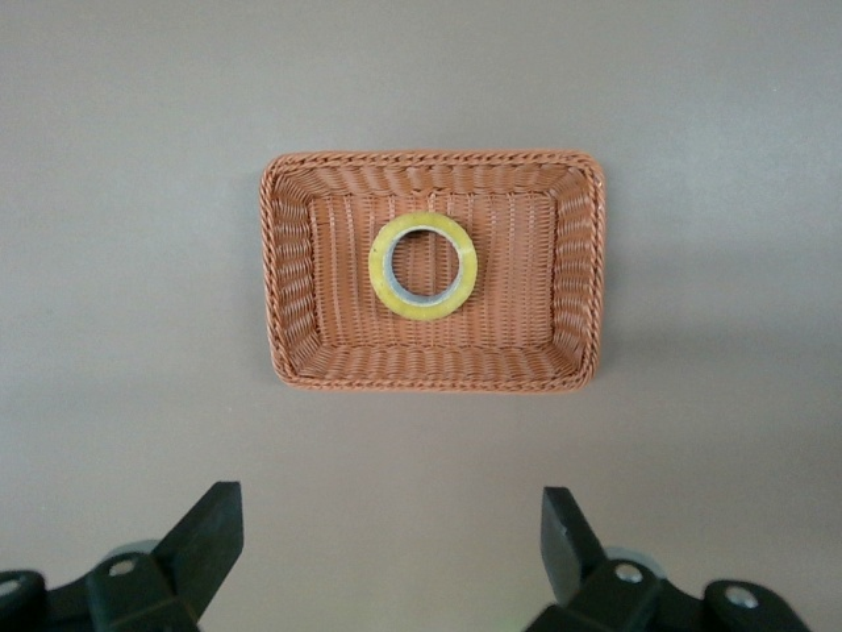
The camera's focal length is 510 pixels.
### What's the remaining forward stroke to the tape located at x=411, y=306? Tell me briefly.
Around 37.9 cm forward.

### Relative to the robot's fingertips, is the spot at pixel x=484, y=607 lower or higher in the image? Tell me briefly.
In the image, the spot at pixel x=484, y=607 appears lower than the robot's fingertips.

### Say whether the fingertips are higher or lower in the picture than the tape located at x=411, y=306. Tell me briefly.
In the picture, the fingertips appear lower than the tape located at x=411, y=306.

